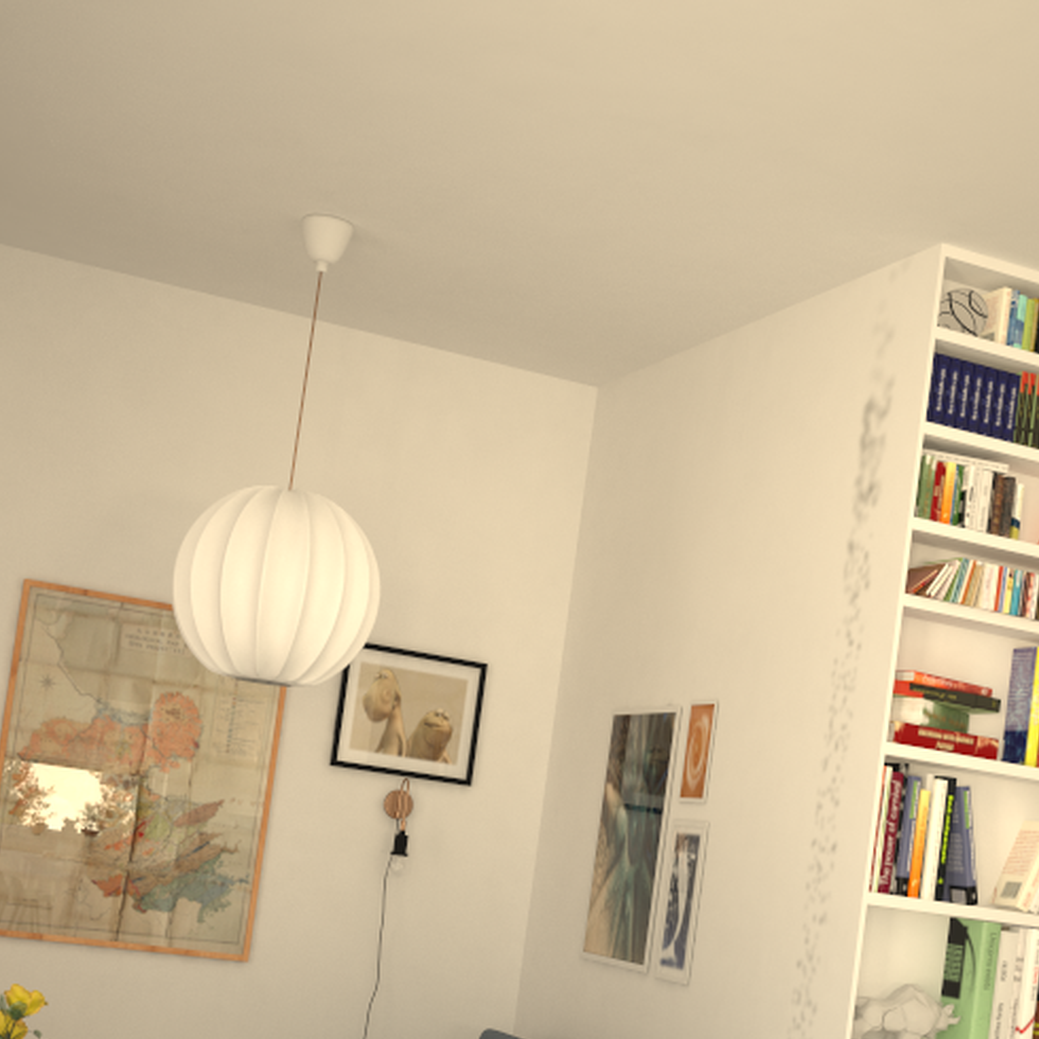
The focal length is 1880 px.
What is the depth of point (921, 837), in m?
4.587
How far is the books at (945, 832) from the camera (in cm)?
459.9
